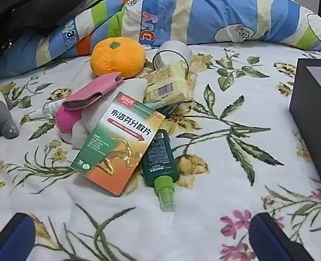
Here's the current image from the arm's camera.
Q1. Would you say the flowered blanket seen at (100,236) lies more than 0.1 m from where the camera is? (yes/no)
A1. Yes.

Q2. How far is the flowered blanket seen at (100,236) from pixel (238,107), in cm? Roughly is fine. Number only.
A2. 35

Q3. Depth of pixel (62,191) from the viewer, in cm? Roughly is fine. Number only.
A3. 37

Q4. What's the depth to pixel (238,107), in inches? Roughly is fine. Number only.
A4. 19

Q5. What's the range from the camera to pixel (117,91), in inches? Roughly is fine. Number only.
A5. 17

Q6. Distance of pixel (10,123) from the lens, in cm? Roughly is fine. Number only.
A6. 51

